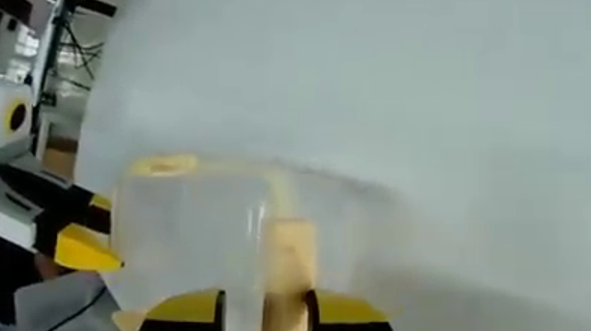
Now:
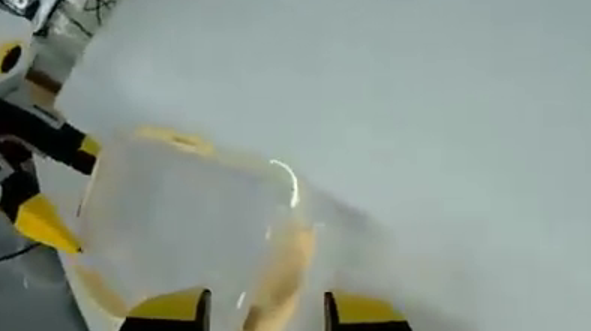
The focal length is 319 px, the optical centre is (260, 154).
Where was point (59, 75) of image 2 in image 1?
[72, 134]
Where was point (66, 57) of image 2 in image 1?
[75, 116]
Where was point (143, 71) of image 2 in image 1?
[141, 105]
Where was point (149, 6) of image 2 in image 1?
[130, 43]
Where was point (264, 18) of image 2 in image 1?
[230, 16]
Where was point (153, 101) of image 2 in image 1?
[157, 129]
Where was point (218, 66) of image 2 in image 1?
[203, 77]
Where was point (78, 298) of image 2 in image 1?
out of view
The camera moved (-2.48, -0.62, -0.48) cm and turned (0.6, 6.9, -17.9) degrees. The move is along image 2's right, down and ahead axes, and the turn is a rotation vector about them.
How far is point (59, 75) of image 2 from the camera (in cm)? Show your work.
In image 1: (72, 134)
Lens distortion: too large to triangulate
Depth ≈ 184.4 cm
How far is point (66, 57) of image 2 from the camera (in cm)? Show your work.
In image 1: (75, 116)
Lens distortion: too large to triangulate
Depth ≈ 182.0 cm
